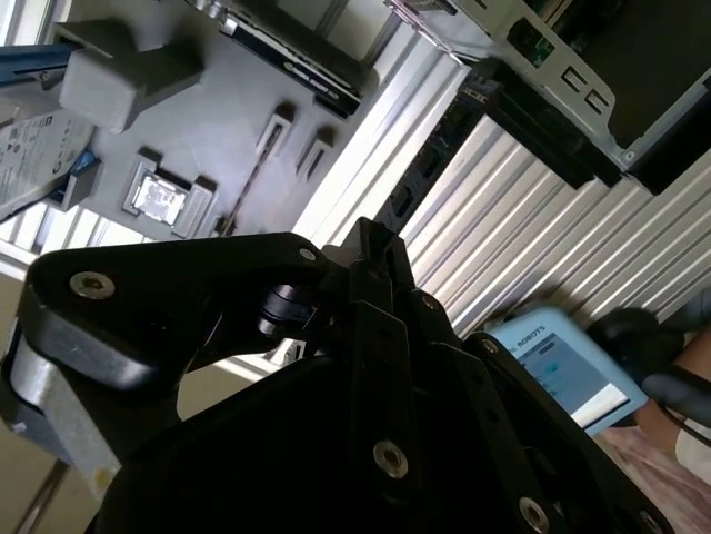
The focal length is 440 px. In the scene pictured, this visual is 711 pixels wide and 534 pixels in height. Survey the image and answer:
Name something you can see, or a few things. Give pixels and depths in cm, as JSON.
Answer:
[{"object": "processor", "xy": [159, 195], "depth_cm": 35.1}, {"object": "hard drive", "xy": [28, 146], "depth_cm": 25.7}]

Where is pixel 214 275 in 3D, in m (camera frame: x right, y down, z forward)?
(-0.028, 0.002, 0.089)

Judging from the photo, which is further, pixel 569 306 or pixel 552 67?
pixel 569 306

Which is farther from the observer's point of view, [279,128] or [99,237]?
[99,237]

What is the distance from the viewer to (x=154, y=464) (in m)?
0.057

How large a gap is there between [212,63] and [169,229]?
14.1cm

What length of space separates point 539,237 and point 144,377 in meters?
0.403

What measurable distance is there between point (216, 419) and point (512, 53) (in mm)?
174

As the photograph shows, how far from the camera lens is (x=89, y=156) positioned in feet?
1.119

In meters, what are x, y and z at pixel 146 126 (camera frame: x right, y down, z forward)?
(-0.160, -0.107, 0.335)

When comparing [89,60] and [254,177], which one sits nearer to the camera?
[89,60]

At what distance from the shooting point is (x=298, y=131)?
344mm

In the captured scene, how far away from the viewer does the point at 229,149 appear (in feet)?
1.141

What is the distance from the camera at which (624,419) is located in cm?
80.5

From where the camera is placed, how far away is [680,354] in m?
0.718

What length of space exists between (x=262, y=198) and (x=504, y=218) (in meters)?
0.216

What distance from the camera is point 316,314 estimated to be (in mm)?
106

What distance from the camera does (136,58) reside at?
248mm
